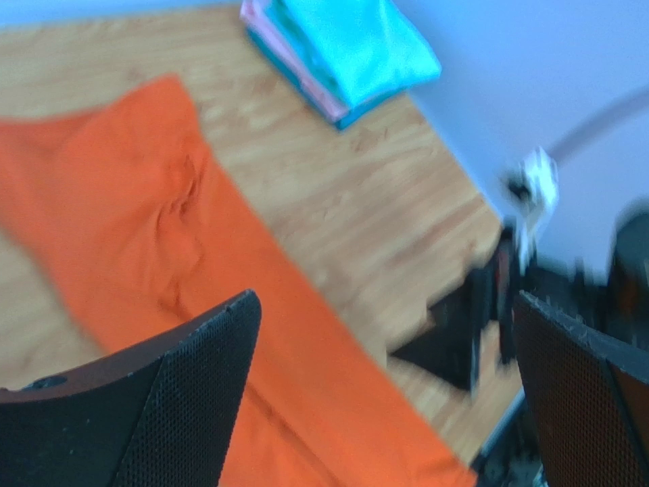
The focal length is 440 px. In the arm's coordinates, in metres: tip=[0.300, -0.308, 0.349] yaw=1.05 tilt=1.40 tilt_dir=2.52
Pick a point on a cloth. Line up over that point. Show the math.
Cloth: pixel (102, 184)
Where the gripper would land: (210, 415)
Gap right in the image ≈ -0.147 m
Gap up in the image ≈ 0.205 m
Image right, in the arm's axes = (cos(yaw), sin(yaw)) = (cos(1.05), sin(1.05)) = (0.498, 0.867)
Image up, in the arm's axes = (-sin(yaw), cos(yaw)) = (-0.867, 0.498)
Move = gap right * image right + gap up * image up = -0.147 * (0.498, 0.867) + 0.205 * (-0.867, 0.498) = (-0.251, -0.025) m
New position = tip + move = (0.300, -0.308) + (-0.251, -0.025) = (0.049, -0.333) m
Distance to move = sqrt((-0.251)^2 + (-0.025)^2) = 0.252 m
Lined up to begin with (within 0.02 m)? 0.252 >= 0.02, so no
